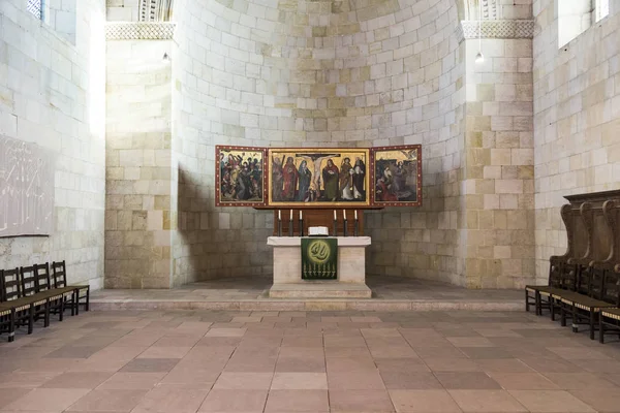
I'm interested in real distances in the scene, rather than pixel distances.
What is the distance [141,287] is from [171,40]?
19.7 ft

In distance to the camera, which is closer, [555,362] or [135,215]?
[555,362]

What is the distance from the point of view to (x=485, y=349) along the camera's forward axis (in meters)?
6.27

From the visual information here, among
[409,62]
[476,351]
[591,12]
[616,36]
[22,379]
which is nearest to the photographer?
[22,379]

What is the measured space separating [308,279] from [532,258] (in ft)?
17.8

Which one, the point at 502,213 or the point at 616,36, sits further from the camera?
the point at 502,213

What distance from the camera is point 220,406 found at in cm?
432

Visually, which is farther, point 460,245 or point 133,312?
point 460,245

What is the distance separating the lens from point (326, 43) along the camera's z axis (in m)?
15.0

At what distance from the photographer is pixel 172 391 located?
15.3 feet

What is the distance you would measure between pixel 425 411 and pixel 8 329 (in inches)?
237

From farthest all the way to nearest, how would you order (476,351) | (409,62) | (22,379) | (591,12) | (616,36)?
(409,62), (591,12), (616,36), (476,351), (22,379)

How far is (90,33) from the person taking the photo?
419 inches

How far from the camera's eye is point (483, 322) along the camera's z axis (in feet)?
26.2

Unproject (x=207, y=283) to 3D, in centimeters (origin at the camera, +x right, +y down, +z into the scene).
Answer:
(-268, 201, 1213)

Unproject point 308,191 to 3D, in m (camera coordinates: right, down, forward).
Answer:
(-0.04, -0.37, 11.38)

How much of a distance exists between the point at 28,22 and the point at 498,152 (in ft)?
33.8

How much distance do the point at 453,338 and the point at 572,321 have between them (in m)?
1.98

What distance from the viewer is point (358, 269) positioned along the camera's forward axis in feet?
34.3

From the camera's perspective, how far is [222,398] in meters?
4.53

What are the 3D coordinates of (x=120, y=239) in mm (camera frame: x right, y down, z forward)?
(-4576, 786, 11227)

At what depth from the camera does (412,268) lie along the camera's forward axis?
535 inches

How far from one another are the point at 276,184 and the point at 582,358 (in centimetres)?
737
